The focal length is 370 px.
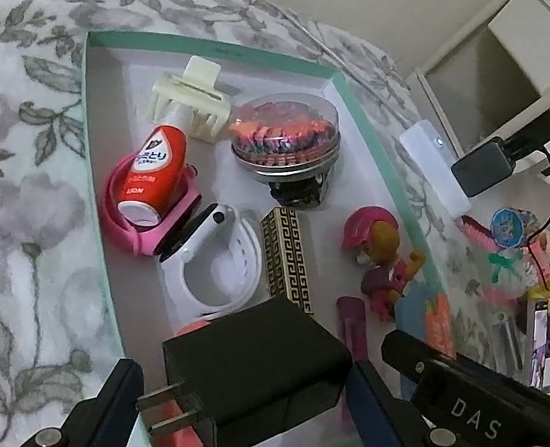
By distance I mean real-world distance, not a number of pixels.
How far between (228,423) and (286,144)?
15.9cm

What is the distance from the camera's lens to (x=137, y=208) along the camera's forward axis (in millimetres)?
164

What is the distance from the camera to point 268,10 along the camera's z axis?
408 mm

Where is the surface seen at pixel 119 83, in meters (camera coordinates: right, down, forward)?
(-0.108, -0.104, 0.232)

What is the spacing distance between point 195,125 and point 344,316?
158mm

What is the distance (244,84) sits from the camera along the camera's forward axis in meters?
0.299

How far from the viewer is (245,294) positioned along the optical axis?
0.185 meters

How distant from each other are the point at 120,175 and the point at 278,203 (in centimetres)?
11.0

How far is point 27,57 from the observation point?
0.206 meters

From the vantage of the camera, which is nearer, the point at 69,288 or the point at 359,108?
the point at 69,288

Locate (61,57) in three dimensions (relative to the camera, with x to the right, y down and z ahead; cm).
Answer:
(-15.5, -13.2, 22.0)

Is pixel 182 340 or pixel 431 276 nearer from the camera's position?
pixel 182 340

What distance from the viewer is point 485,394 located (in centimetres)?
9.5

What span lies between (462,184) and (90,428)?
41.6 centimetres

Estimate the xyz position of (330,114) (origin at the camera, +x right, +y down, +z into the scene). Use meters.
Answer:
(0.037, -0.073, 0.234)

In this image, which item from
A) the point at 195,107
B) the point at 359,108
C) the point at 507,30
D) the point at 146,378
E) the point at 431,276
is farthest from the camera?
the point at 507,30

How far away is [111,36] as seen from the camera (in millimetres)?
218

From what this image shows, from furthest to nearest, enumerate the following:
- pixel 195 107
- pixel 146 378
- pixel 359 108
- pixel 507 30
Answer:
1. pixel 507 30
2. pixel 359 108
3. pixel 195 107
4. pixel 146 378

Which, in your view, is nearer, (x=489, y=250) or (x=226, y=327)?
(x=226, y=327)

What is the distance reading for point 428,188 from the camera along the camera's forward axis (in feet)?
1.280

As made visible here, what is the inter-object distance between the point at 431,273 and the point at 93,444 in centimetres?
27.0

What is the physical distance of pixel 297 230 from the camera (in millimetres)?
220

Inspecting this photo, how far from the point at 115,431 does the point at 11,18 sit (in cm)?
32.4
